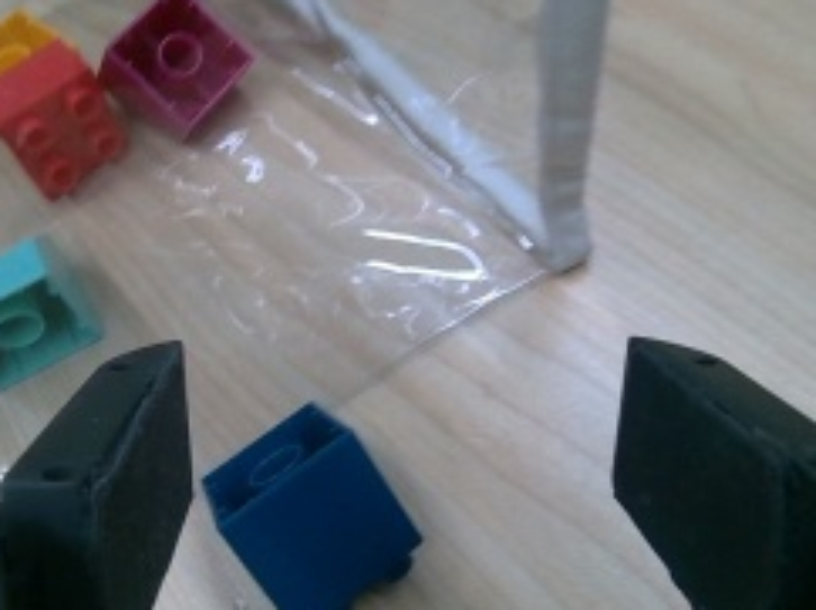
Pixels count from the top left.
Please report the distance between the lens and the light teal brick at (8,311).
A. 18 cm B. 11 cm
A
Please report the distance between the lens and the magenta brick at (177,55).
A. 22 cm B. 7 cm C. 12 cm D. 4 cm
A
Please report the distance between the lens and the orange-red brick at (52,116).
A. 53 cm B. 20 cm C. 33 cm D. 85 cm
B
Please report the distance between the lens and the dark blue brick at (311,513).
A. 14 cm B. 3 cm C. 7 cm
A
